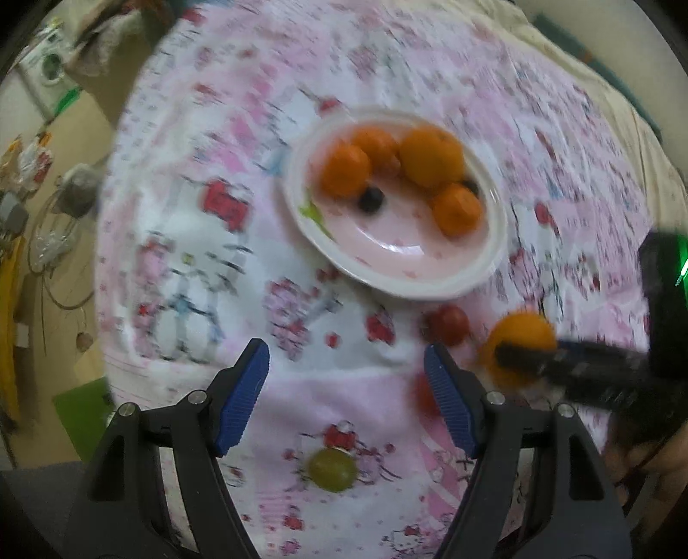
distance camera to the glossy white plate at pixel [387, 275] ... 18.4 centimetres
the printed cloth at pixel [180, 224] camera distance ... 16.4 centimetres
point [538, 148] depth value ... 26.3 centimetres
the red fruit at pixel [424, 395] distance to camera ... 17.6 centimetres
